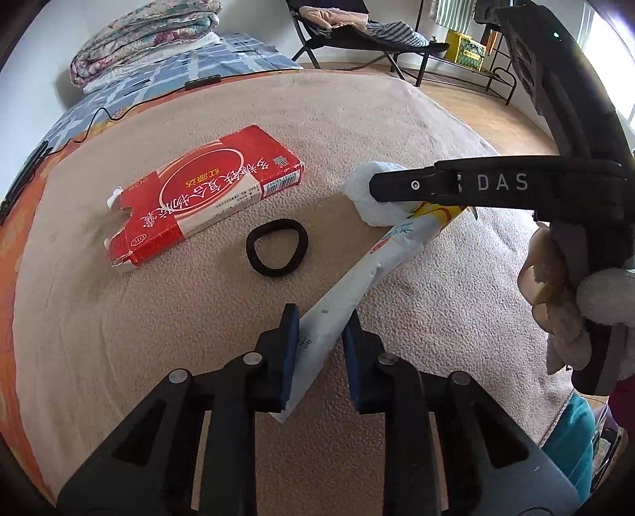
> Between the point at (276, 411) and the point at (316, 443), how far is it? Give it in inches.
2.1 inches
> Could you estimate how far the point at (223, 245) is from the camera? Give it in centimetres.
14.7 centimetres
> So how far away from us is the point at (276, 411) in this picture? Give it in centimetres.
6.3 centimetres
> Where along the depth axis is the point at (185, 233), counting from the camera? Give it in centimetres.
13.7 centimetres
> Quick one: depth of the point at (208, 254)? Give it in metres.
0.142 metres
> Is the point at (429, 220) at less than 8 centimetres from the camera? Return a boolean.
false
